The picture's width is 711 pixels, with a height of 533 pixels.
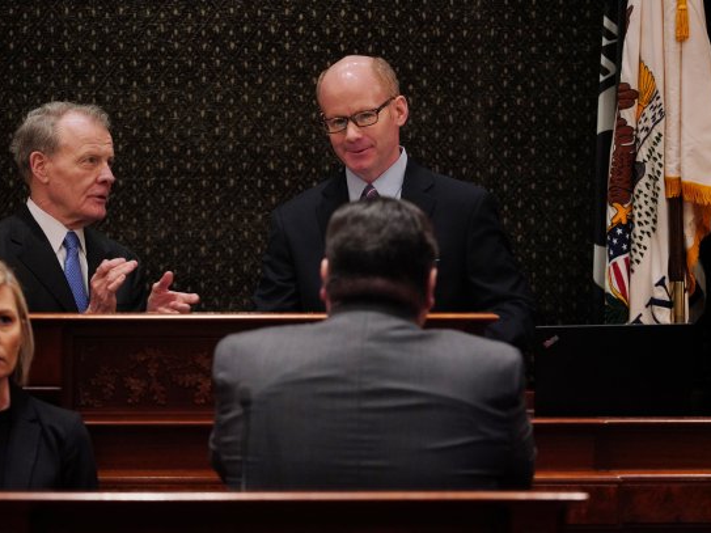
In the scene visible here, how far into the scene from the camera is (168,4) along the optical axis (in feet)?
39.3

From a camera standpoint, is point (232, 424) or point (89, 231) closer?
point (232, 424)

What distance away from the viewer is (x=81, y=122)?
8952 millimetres

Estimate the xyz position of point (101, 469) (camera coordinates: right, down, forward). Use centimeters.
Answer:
(-71, 57, 697)

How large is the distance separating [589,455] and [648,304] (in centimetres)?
284

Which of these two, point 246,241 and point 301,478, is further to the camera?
point 246,241

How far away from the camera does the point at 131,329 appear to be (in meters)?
6.78

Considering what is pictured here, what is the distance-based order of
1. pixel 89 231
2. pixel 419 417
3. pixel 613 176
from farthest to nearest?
pixel 613 176
pixel 89 231
pixel 419 417

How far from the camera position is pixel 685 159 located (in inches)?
407

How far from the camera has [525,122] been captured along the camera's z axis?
11723 mm

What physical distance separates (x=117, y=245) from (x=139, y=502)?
16.0 feet

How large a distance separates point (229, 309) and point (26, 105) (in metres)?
1.40

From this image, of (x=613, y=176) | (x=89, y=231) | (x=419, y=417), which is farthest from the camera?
(x=613, y=176)

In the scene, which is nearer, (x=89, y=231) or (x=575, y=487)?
(x=575, y=487)

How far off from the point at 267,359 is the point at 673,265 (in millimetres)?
6107

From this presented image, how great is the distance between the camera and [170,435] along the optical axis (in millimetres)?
6915

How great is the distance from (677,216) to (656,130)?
38 cm

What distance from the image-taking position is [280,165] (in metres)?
11.8

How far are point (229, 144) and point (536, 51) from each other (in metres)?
1.52

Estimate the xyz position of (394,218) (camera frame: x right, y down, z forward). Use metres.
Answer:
(0.07, -0.09, 4.67)

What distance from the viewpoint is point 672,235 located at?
34.2 feet

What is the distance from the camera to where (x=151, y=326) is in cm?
677

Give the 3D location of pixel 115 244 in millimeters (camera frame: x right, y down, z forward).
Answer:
(-877, -81, 9081)
